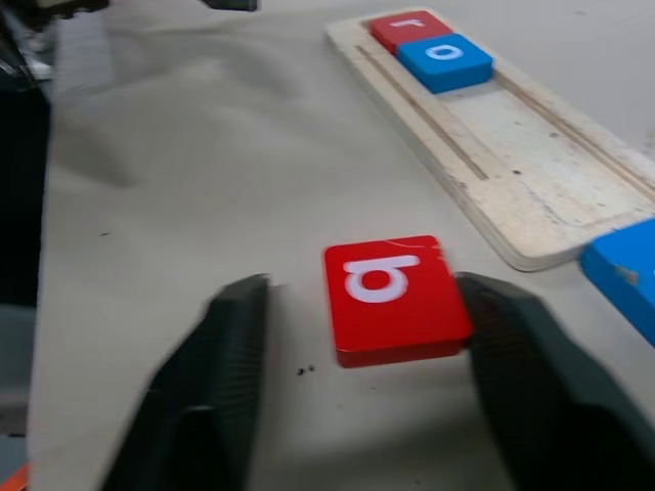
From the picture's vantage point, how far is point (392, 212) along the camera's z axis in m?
0.134

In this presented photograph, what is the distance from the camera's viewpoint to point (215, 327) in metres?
0.078

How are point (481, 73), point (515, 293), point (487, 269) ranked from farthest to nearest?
point (481, 73)
point (487, 269)
point (515, 293)

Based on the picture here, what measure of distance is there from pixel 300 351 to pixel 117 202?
0.090m

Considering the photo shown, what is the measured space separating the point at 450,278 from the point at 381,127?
3.42 inches

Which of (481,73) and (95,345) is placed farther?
(481,73)

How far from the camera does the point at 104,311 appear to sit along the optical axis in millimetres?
113

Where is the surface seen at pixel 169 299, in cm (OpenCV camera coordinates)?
(-4.4, 1.5, 11.5)

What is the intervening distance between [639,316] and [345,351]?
0.237 ft

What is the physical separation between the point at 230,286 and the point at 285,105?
11.1 centimetres

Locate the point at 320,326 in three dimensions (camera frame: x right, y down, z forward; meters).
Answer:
(-0.001, 0.021, 0.106)

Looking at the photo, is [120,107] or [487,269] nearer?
[487,269]

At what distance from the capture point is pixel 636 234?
10.6cm

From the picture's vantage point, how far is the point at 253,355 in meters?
0.089

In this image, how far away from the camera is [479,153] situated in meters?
0.141

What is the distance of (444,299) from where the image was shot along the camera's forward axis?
0.327 feet

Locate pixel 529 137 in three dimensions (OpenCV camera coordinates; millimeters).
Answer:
(78, -41, 152)

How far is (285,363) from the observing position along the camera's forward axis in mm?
100

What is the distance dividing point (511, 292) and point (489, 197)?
45mm

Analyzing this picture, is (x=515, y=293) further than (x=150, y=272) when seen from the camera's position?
No

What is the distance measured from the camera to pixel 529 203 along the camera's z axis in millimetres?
124

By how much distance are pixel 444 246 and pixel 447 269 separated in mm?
19

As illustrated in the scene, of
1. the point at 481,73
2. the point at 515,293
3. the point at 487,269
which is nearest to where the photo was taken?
the point at 515,293
